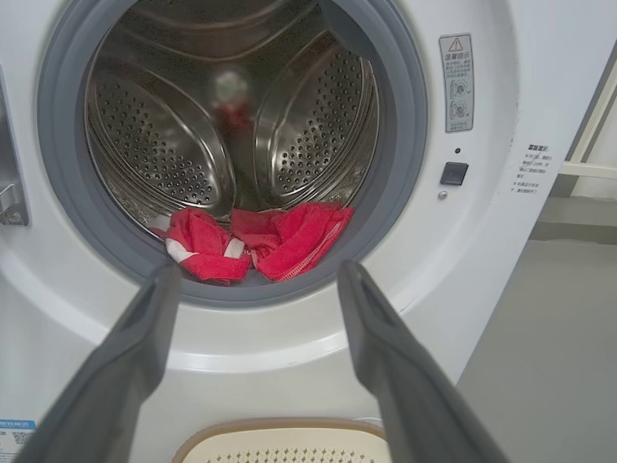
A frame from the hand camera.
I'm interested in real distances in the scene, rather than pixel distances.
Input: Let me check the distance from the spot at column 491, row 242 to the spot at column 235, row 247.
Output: Around 10.8 inches
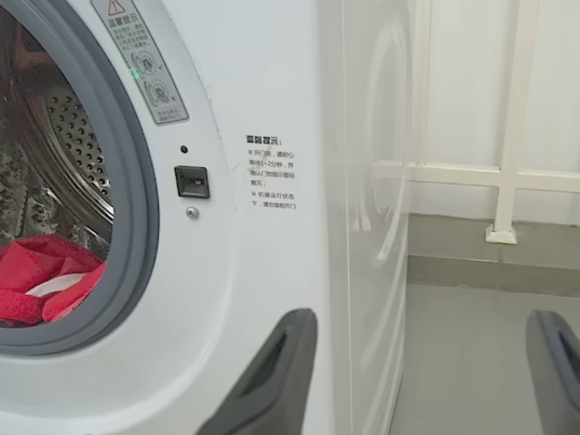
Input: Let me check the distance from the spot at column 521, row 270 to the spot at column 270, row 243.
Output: Around 36.9 inches
